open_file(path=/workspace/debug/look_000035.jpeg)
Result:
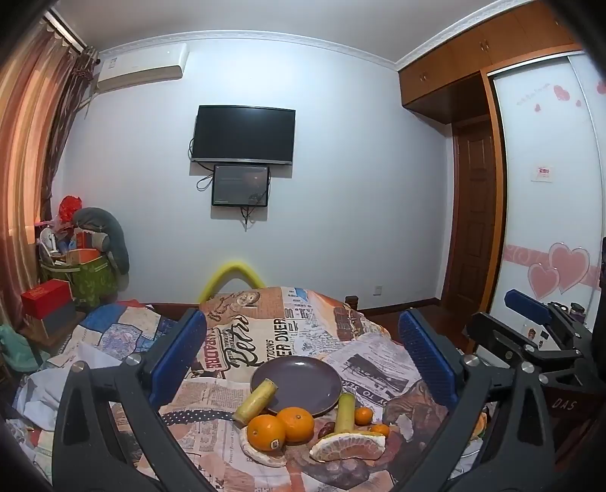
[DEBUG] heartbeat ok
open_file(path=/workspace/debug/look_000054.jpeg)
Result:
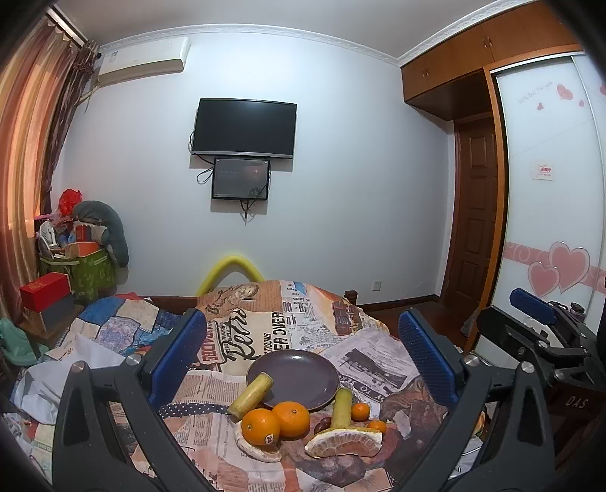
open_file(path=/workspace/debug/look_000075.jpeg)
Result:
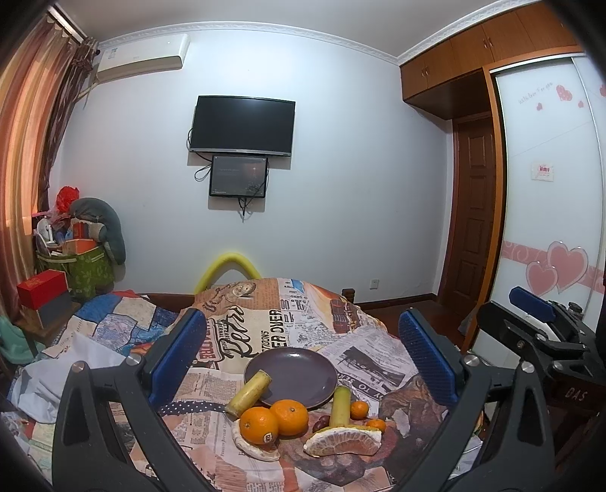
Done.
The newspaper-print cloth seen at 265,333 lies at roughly 2.1 ft from the camera.
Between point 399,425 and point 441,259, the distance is 7.7 ft.
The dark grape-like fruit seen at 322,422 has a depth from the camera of 1.0 ft.
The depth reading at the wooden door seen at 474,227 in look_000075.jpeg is 5.9 ft.
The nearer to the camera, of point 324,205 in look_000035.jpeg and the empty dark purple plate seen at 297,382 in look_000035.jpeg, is the empty dark purple plate seen at 297,382 in look_000035.jpeg.
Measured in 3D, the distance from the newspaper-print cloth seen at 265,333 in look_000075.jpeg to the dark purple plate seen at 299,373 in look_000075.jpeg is 0.7 ft.
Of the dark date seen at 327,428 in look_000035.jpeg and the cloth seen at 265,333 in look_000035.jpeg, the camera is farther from the cloth.
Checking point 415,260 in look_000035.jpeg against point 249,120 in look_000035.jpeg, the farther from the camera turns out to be point 415,260 in look_000035.jpeg.
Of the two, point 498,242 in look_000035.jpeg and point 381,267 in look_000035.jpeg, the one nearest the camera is point 498,242 in look_000035.jpeg.
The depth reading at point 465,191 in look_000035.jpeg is 6.2 ft.
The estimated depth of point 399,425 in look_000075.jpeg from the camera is 1.0 ft.
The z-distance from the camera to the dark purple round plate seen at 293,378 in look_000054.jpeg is 1.5 ft.
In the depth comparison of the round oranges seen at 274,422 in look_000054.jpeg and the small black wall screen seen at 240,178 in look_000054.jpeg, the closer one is the round oranges.
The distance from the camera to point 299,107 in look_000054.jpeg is 5.2 ft.
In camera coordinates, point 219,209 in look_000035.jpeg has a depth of 5.2 ft.
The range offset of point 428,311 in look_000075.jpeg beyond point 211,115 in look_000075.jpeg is 2.2 ft.
